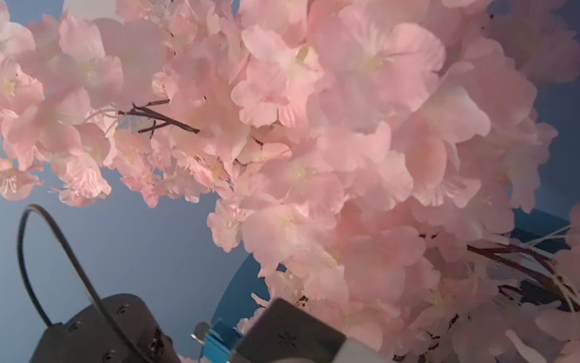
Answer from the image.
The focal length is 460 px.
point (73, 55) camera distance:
0.207 m
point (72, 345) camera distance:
0.186 m
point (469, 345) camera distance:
0.341 m
